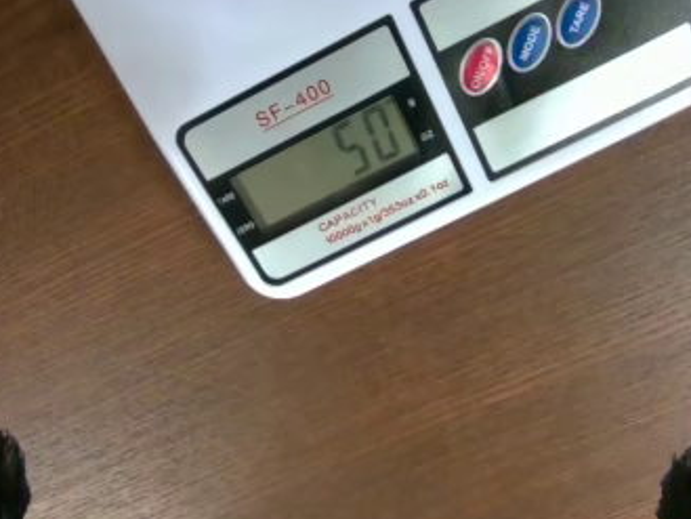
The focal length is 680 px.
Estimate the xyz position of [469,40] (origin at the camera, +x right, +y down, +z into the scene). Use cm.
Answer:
(3.4, -5.9, 18.3)

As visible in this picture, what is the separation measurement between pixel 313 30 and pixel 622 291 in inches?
5.13

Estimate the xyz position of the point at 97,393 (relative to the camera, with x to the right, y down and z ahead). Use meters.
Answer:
(-0.087, 0.047, 0.241)

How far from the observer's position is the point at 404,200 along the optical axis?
0.200 meters

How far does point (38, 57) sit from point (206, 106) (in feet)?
0.202

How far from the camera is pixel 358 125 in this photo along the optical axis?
0.628 ft

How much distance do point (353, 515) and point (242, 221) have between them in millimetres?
122

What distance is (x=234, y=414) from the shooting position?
24.2 cm

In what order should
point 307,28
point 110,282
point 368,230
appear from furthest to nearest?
1. point 110,282
2. point 368,230
3. point 307,28

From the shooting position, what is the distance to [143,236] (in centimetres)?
22.3

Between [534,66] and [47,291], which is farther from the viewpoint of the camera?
[47,291]

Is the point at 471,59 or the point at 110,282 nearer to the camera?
the point at 471,59

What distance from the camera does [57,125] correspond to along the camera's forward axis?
0.700 ft

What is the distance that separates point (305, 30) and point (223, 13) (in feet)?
0.072

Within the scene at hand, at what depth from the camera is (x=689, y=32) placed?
0.599ft

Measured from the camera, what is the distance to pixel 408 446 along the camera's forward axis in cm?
24.3

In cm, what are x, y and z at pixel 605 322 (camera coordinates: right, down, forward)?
(8.7, 2.1, 22.7)

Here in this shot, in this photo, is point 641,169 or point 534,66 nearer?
point 534,66

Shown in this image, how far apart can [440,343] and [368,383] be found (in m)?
0.028

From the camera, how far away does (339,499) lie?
0.822 feet

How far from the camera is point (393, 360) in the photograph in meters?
0.234

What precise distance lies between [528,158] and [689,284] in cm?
7.6

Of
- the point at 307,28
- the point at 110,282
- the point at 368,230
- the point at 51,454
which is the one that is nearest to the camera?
the point at 307,28
